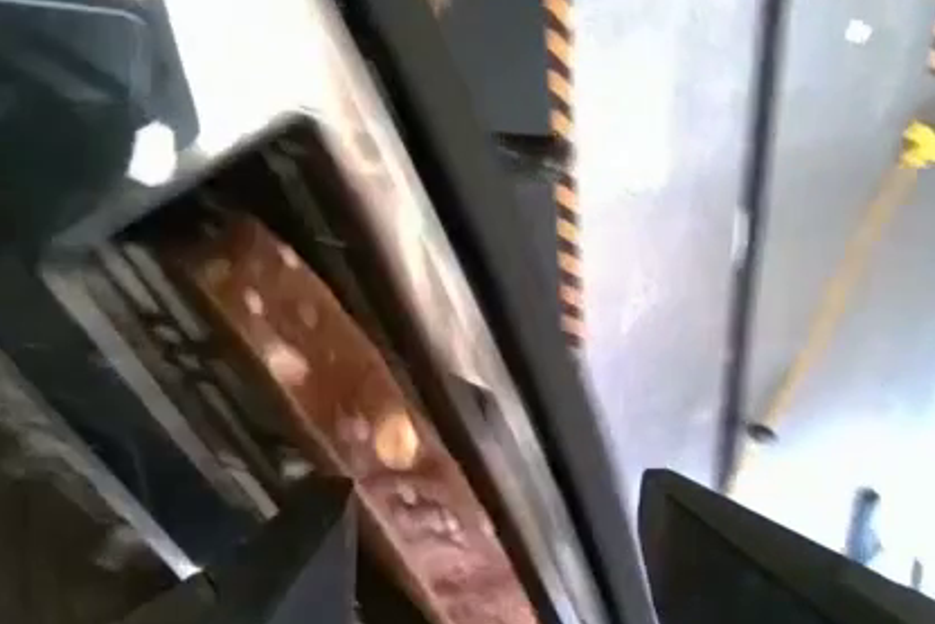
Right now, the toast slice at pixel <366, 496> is 1.7 cm from the gripper tips.
